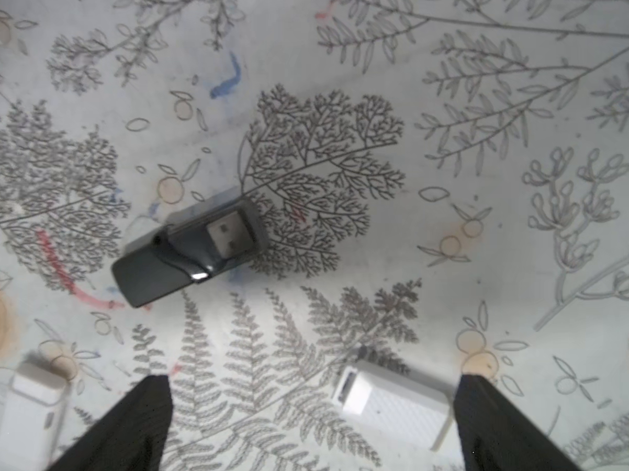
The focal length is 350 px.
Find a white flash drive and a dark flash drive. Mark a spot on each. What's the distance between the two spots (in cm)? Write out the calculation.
White flash drive: pixel (392, 409), depth ~ 12.9 cm
Dark flash drive: pixel (190, 252), depth ~ 11.5 cm
Difference across the image ~ 8.9 cm
Depth difference = 12.9 - 11.5 = 1.4 cm
Total distance = sqrt(difference across the image**2 + depth difference**2) = sqrt(8.9**2 + 1.4**2) = 9.0 cm
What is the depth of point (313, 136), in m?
0.113
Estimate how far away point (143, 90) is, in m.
0.115
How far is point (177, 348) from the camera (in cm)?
13.1
